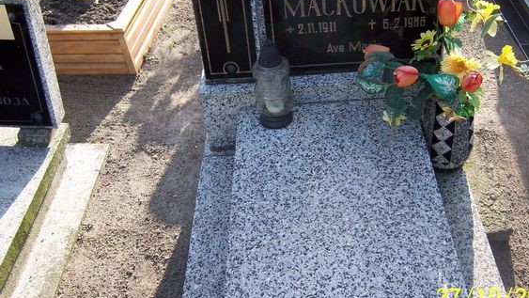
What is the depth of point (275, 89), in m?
1.729
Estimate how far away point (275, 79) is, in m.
1.729
